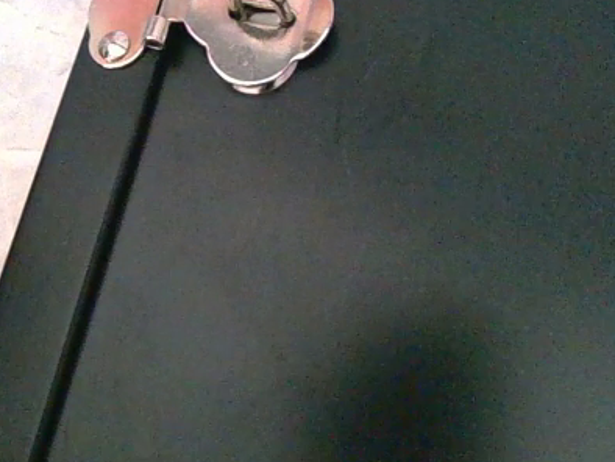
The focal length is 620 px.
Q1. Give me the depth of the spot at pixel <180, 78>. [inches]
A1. 3.6 inches.

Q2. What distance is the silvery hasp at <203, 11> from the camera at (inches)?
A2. 3.5 inches.

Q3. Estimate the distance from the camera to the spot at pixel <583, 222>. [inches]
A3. 3.1 inches.

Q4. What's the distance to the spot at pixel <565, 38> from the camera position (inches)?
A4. 3.4 inches.

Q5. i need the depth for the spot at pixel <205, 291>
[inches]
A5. 3.3 inches.

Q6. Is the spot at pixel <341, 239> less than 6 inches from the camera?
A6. Yes.

